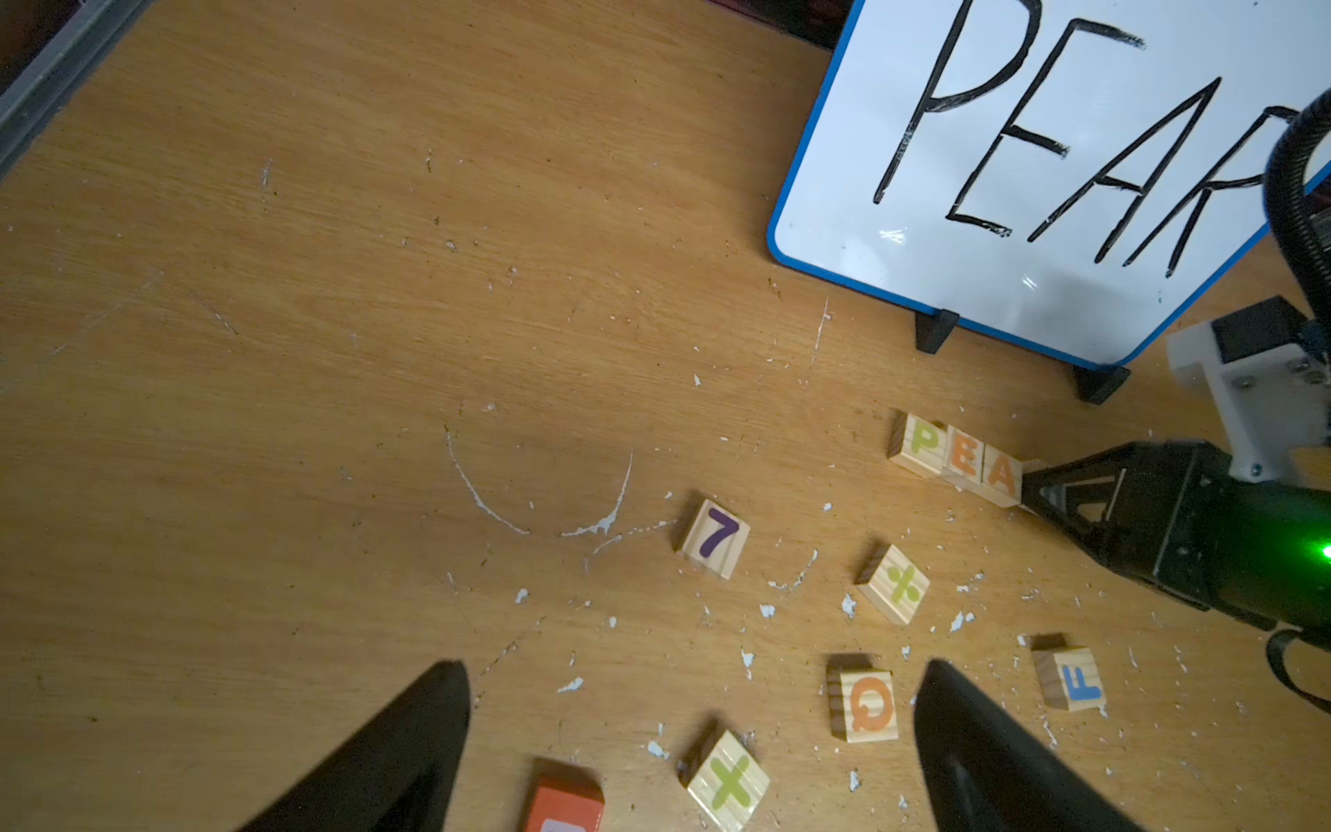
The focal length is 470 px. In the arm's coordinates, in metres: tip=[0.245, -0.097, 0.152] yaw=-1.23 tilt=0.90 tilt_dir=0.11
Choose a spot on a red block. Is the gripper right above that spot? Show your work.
Red block: at (564, 802)
Where the gripper would land: (589, 648)
Offset right in the picture: about -0.008 m
Offset up in the picture: about -0.055 m
Picture right, in the arm's axes = (cos(yaw), sin(yaw)) = (cos(-1.23), sin(-1.23)) = (0.334, -0.942)
Picture up, in the arm's axes = (-sin(yaw), cos(yaw)) = (0.942, 0.334)
Move = offset right * picture right + offset up * picture up = -0.008 * (0.334, -0.942) + (-0.055) * (0.942, 0.334) = (-0.054, -0.011) m
Target = tip + move = (0.245, -0.097) + (-0.054, -0.011) = (0.191, -0.108) m
Length of the move = sqrt((-0.054)^2 + (-0.011)^2) = 0.055 m
Lined up (within 0.02 m)? 0.055 >= 0.02, so no
